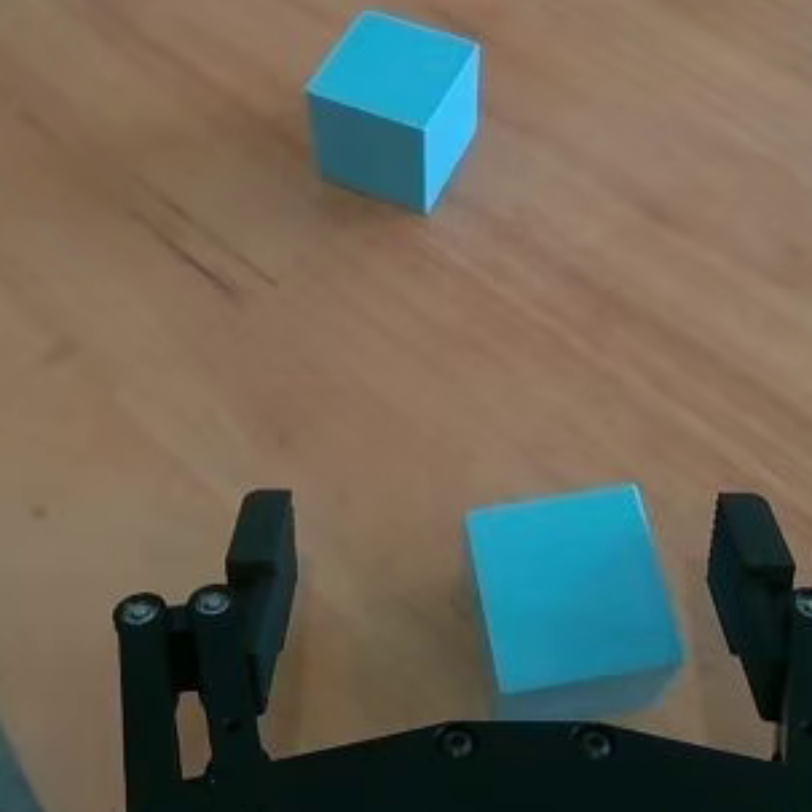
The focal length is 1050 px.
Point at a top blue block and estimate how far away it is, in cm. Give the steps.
Pixel: (392, 71)
Opposite edges: (333, 49), (448, 86)
Size in pixels = sqrt((448 - 333)^2 + (86 - 49)^2) = 121 px
Actual size: about 2.9 cm
Distance = focal length * actual size / size in pixels = 1050 * 2.9 / 121 = 25.2 cm
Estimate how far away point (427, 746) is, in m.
0.107
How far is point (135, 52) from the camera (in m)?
0.287
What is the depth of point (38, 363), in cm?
22.9
